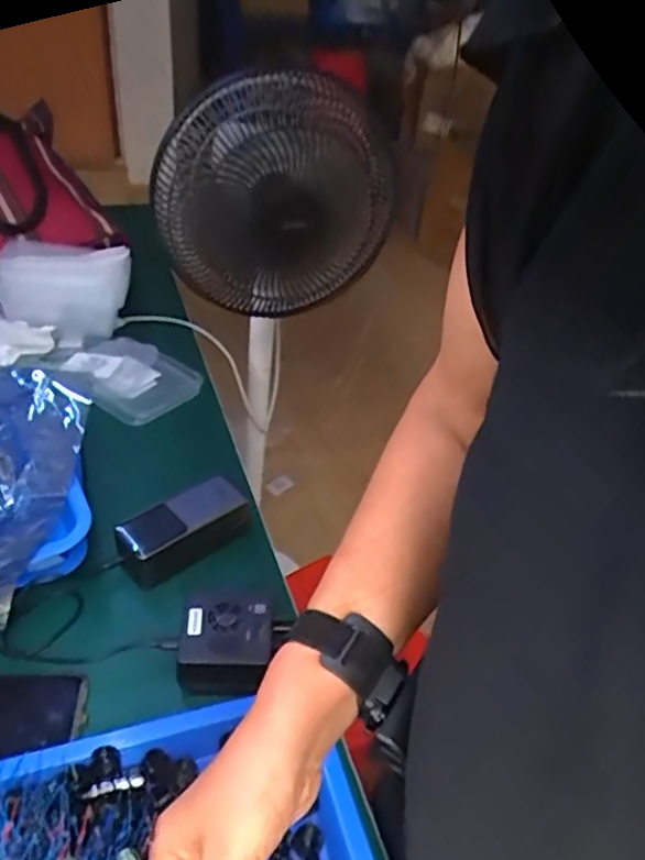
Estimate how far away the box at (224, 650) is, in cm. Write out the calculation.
Edges: (223, 593), (223, 696)
True size: about 8.7 cm
Size in the image = 696 - 593 = 103 px
Focal length: about 680 px
Depth = focal length * true size / size in the image = 680 * 8.7 / 103 = 57.4 cm
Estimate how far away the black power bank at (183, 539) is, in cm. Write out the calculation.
Edges: (122, 565), (240, 494)
True size: about 13.5 cm
Size in the image = sqrt((240 - 122)^2 + (565 - 494)^2) = 138 px
Depth = focal length * true size / size in the image = 680 * 13.5 / 138 = 66.5 cm
